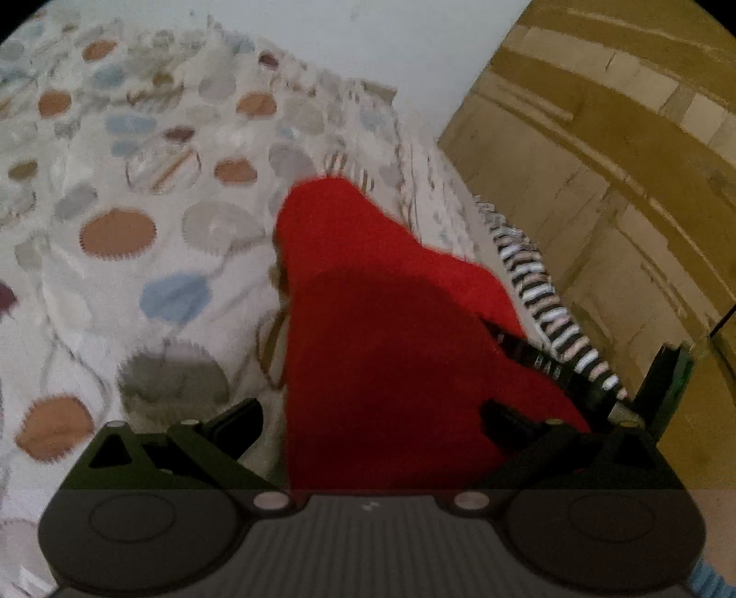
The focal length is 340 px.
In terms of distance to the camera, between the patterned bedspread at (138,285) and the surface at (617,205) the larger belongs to the surface at (617,205).
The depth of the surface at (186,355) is 18.0 centimetres.
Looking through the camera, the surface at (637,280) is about 62.3 centimetres away.
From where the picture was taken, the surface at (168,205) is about 24.1 centimetres away.
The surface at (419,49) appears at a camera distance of 107.8 centimetres.
